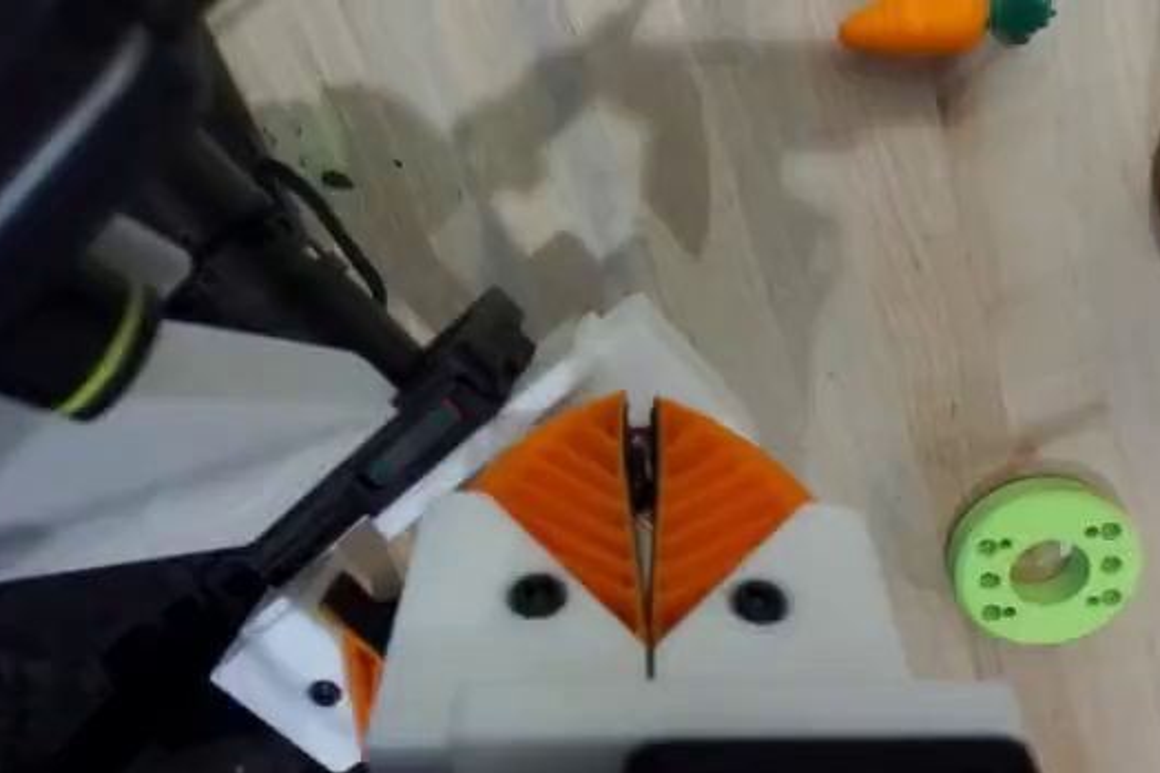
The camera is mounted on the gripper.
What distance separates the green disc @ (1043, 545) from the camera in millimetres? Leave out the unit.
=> 414
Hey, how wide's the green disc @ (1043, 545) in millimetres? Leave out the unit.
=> 91
